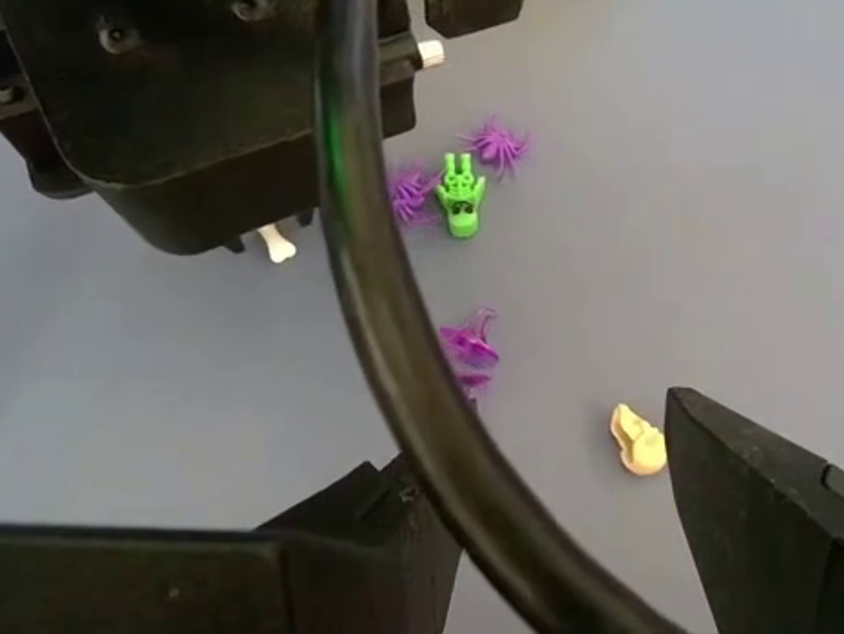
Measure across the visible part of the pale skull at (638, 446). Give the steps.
Actual size ≈ 2.1 cm
Edges: (635, 411), (642, 474)
Size in the image = √((642 - 635)² + (474 - 411)²) = 63 px
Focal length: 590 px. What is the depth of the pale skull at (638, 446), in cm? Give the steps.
Depth = focal length × actual size / size in the image = 590 × 2.1 / 63 = 19.7 cm
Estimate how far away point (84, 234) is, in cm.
21.5
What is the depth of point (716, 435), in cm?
8.3
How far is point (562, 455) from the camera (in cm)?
20.2
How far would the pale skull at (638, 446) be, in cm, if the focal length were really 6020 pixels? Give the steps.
Depth = focal length × actual size / size in the image = 6020 × 2.1 / 63 = 200.7 cm
